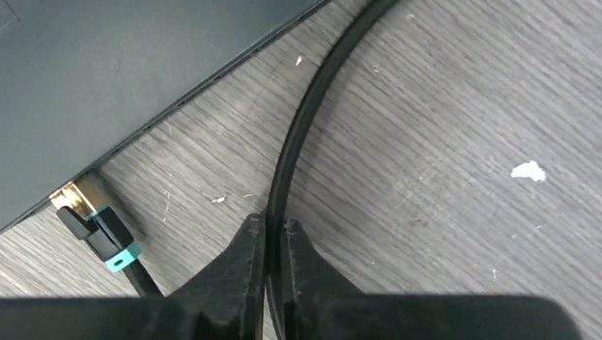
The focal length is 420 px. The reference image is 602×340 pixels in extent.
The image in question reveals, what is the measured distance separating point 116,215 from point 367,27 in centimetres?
11.2

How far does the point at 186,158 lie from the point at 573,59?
0.13 m

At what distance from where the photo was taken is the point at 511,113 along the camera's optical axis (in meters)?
0.13

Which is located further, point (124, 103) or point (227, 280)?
point (124, 103)

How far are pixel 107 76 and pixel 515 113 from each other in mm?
124

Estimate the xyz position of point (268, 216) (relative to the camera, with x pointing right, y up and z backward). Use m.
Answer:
(-0.011, -0.016, -0.138)

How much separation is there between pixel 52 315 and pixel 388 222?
125 mm

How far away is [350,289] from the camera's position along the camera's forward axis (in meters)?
0.09

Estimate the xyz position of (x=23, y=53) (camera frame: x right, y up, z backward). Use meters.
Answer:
(-0.081, 0.034, -0.118)

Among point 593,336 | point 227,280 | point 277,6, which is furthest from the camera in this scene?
point 593,336

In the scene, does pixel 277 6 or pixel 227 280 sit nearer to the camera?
pixel 227 280

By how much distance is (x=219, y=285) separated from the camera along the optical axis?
8.4 centimetres

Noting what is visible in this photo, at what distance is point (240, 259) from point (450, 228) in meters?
0.08

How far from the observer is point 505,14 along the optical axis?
0.13 m

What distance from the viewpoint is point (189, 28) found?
0.368 ft

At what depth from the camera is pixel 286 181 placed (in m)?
0.14

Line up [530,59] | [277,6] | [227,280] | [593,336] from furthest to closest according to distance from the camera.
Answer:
[593,336]
[530,59]
[277,6]
[227,280]

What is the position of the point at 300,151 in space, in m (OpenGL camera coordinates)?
(0.000, 0.006, -0.138)

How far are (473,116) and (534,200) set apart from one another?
0.117 ft

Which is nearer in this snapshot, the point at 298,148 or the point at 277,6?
the point at 277,6

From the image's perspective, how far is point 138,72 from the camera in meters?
0.12

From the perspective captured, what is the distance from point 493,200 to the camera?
0.14 metres

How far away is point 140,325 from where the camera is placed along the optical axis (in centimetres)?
3.3
